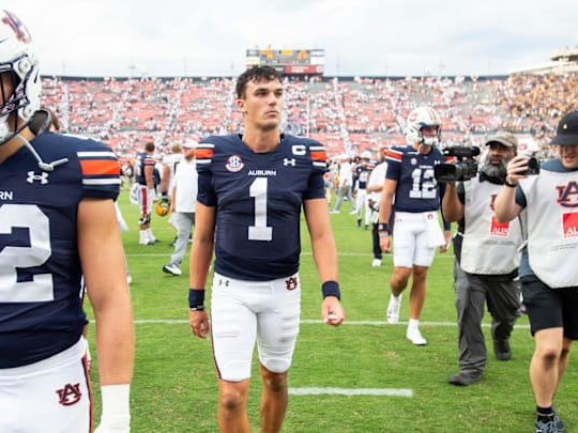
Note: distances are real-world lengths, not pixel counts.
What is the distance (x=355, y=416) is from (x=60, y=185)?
123 inches

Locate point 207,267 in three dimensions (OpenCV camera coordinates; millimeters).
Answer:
(-540, 338, 3390)

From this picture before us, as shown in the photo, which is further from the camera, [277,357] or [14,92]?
[277,357]

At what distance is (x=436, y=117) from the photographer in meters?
5.78

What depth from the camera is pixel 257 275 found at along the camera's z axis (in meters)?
3.06

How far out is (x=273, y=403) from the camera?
322 cm

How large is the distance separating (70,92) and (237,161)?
199ft

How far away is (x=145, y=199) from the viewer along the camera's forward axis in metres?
12.0

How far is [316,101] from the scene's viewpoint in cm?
5744

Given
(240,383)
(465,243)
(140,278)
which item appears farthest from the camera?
(140,278)

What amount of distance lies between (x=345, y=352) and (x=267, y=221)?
2740 mm

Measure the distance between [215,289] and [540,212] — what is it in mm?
2411

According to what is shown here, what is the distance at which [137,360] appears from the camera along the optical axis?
498 cm

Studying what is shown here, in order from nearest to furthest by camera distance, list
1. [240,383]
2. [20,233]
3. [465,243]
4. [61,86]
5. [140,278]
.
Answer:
1. [20,233]
2. [240,383]
3. [465,243]
4. [140,278]
5. [61,86]

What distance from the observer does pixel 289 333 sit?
3152mm

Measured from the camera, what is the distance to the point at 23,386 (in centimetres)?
164

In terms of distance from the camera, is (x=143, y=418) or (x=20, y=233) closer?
(x=20, y=233)

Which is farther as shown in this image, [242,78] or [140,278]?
[140,278]

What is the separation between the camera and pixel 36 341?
164 cm

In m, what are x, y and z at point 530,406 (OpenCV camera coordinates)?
(1.96, 1.55, 4.29)

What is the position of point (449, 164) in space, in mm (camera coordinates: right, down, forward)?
(1164, -383, 3830)

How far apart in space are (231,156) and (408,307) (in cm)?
484

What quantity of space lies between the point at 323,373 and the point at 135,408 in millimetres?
1715
